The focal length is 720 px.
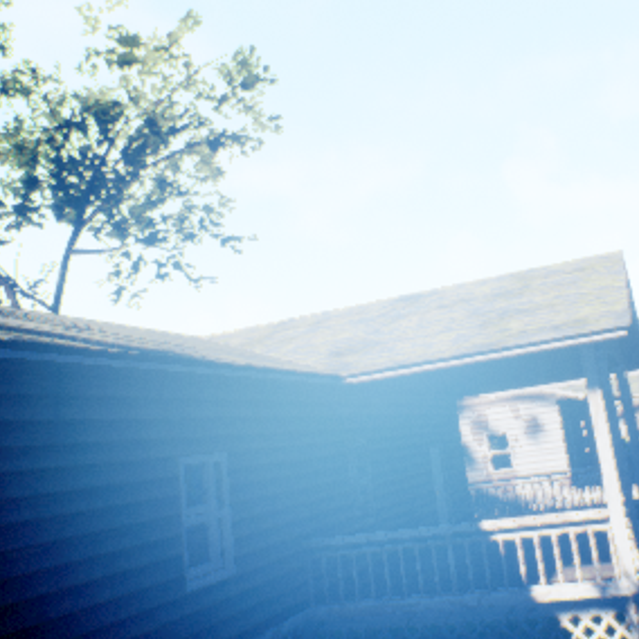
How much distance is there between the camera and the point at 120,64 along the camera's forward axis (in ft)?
88.8

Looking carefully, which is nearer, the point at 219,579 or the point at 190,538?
the point at 219,579

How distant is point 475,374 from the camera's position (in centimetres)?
1410

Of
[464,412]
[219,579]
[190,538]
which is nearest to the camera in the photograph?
[219,579]

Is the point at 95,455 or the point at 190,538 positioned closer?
the point at 95,455

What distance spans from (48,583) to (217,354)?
11.8 ft

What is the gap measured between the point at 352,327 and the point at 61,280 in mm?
20313

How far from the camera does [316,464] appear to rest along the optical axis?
1266cm

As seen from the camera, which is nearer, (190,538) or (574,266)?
(190,538)

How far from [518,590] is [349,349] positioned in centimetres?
479

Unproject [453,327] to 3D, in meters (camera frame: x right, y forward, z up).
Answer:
(2.35, 12.16, -0.13)

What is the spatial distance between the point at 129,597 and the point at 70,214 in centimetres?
2669

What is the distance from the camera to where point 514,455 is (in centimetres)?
2822

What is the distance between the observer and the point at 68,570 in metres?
7.68

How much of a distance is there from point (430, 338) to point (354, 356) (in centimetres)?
132

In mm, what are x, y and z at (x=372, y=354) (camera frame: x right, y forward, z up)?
(942, 11920, -566)

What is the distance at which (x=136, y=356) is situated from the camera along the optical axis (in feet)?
23.2

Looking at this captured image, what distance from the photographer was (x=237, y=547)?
10.2 metres

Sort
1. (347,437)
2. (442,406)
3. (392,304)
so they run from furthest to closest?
1. (442,406)
2. (392,304)
3. (347,437)

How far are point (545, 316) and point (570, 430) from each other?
21.1 metres

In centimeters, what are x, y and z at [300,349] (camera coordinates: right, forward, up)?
(-27, 1401, -56)

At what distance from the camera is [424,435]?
18.0m

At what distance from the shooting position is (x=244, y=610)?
10113 millimetres
